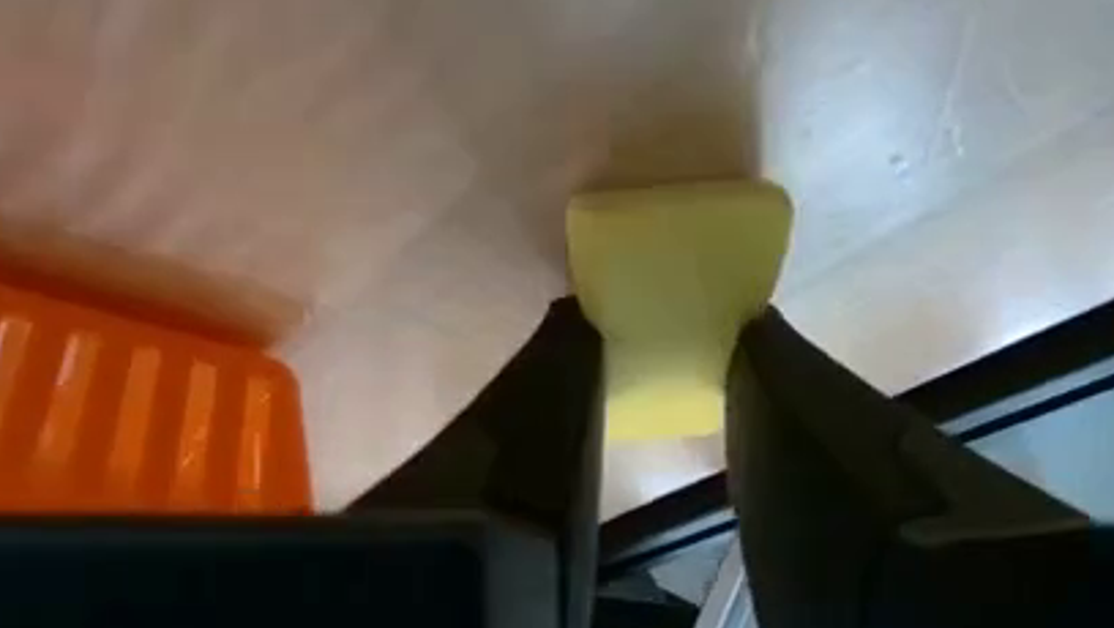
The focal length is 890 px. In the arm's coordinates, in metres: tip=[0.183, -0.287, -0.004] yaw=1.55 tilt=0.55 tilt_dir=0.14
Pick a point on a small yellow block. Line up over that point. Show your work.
Small yellow block: pixel (675, 298)
Spot straight below the gripper: (655, 340)
Error right in the image ~ 0.002 m
Error up in the image ~ 0.010 m
Image right, in the arm's axes = (cos(yaw), sin(yaw)) = (cos(1.55), sin(1.55)) = (0.021, 1.000)
Image up, in the arm's axes = (-sin(yaw), cos(yaw)) = (-1.000, 0.021)
Move = error right * image right + error up * image up = 0.002 * (0.021, 1.000) + 0.010 * (-1.000, 0.021) = (-0.010, 0.002) m
Goal = tip + move = (0.183, -0.287) + (-0.010, 0.002) = (0.173, -0.285) m
Distance to move = sqrt((-0.010)**2 + 0.002**2) = 0.010 m
Lined up before moving (within 0.02 m)? 0.010 < 0.02, so yes
